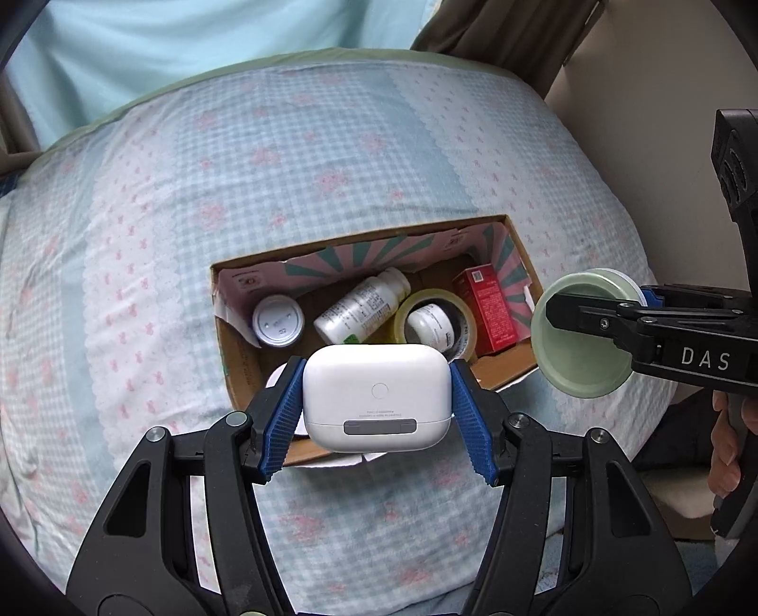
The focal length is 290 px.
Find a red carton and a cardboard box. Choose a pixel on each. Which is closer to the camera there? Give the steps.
Red carton: at (477, 285), depth ≈ 33.3 cm
Cardboard box: at (248, 366), depth ≈ 24.1 cm
Comparison: 24.1 < 33.3
Closer to the camera: cardboard box
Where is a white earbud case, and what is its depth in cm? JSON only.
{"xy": [369, 398], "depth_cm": 10.1}
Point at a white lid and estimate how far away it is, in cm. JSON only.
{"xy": [277, 319], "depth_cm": 27.1}
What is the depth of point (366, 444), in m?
0.10
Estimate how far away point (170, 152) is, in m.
0.34
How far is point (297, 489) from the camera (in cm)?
25.2
